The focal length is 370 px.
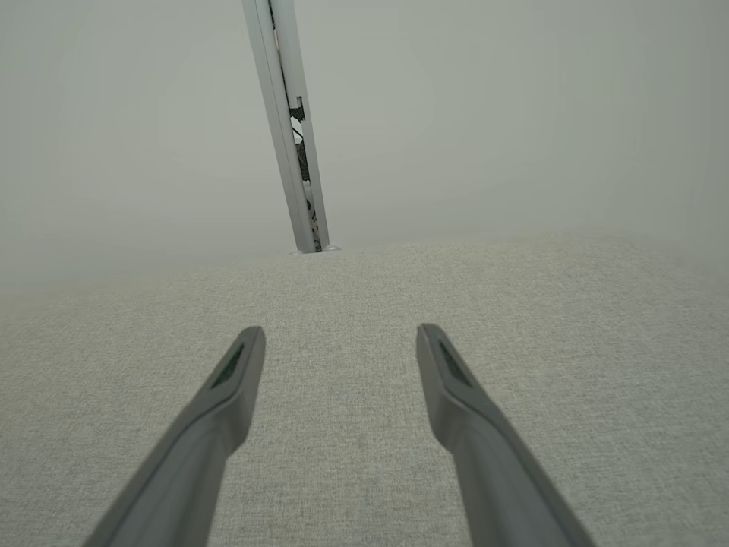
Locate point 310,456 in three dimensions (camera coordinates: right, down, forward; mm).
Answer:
(-29, 99, 195)

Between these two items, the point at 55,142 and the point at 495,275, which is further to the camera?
the point at 55,142

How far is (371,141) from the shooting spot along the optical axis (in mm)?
662

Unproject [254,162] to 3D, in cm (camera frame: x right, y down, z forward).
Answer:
(-19.2, -19.4, 65.6)

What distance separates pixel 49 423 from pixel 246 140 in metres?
0.524

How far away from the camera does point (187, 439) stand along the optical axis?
67 millimetres

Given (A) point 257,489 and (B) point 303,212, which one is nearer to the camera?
(A) point 257,489

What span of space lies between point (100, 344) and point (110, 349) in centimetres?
2.0

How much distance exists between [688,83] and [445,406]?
0.815m

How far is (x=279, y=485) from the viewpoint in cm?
18.1

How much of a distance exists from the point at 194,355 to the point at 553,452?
0.247m

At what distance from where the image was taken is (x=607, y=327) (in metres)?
0.280

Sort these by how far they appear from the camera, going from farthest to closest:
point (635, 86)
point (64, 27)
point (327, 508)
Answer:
point (635, 86)
point (64, 27)
point (327, 508)

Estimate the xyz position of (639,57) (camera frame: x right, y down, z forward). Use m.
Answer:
(0.423, -0.333, 0.619)

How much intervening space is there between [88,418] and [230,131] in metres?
0.523

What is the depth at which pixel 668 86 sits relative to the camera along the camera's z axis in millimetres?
639

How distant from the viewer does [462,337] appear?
273 millimetres

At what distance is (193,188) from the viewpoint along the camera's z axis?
26.23 inches

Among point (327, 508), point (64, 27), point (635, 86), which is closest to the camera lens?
point (327, 508)

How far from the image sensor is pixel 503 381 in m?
0.236

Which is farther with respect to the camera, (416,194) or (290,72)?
(416,194)

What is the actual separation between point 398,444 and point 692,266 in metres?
0.337

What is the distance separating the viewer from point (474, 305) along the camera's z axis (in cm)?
31.1
